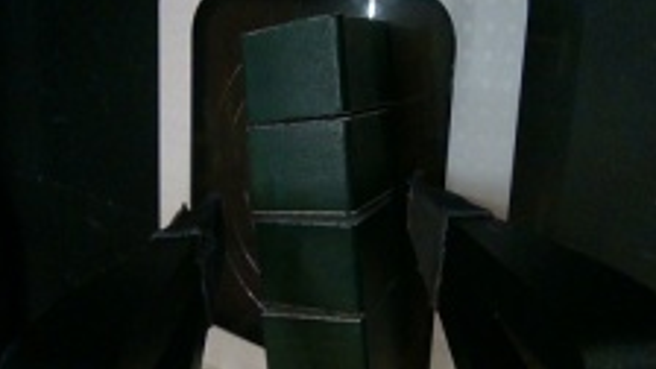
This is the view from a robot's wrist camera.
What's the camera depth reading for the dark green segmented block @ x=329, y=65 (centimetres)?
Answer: The camera is 13.5cm from the dark green segmented block @ x=329, y=65.
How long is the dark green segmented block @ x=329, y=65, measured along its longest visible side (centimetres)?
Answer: That's around 4.8cm.
